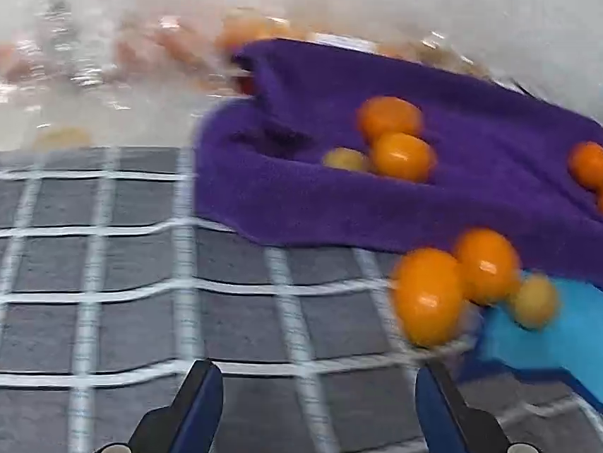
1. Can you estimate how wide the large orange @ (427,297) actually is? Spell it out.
Three centimetres
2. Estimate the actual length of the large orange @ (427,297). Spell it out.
Four centimetres
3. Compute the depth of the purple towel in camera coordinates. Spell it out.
Thirty-two centimetres
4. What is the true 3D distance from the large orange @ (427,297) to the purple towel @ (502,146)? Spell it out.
Twenty-two centimetres
